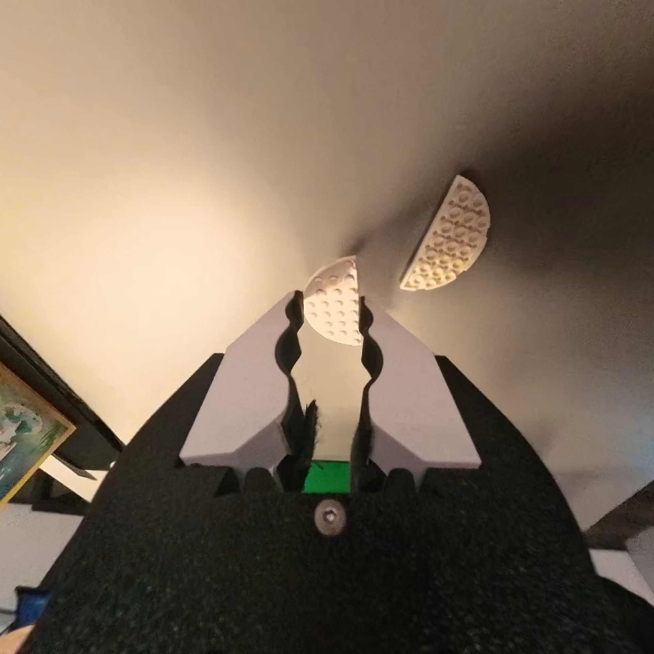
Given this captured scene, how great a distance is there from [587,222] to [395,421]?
0.517ft

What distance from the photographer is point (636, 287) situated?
0.161 m

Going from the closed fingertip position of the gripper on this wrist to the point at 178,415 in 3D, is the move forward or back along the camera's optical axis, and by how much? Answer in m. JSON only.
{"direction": "back", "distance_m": 0.079}

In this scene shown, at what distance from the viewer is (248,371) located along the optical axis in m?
0.087

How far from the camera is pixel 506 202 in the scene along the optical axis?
14.0 cm

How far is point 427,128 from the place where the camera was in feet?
0.409

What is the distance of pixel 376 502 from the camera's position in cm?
5.2

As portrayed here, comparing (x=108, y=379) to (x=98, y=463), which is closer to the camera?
(x=108, y=379)

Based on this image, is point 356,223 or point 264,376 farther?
point 356,223

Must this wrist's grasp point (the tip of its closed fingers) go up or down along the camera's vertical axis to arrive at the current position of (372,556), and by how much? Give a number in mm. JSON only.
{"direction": "down", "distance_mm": 53}

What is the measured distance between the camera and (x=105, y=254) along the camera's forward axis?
0.178 m

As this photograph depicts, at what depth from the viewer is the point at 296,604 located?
1.58 inches

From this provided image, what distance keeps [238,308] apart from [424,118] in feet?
0.498

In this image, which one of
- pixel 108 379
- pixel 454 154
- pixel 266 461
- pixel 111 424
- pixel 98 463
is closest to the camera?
pixel 266 461

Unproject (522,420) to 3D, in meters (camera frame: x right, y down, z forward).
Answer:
(0.172, 0.082, 0.241)

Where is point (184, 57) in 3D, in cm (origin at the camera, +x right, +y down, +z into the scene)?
(-6.1, -11.5, 11.7)

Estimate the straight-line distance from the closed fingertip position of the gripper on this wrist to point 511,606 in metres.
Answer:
0.128

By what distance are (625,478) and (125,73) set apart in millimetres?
506

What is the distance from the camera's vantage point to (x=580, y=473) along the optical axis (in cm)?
28.5

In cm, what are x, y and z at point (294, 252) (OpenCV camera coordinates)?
(-2.0, -4.5, 16.6)

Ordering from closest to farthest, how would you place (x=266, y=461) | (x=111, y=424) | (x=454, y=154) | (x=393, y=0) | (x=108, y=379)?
1. (x=266, y=461)
2. (x=393, y=0)
3. (x=454, y=154)
4. (x=108, y=379)
5. (x=111, y=424)

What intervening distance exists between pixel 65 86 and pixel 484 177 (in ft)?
0.662

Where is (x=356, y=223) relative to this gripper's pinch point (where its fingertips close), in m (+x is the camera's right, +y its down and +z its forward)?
(0.016, -0.042, 0.001)

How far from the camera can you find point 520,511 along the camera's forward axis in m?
0.054

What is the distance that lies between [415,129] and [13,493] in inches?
17.00

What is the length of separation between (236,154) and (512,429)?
0.527ft

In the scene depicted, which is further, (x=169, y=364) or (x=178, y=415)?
(x=169, y=364)
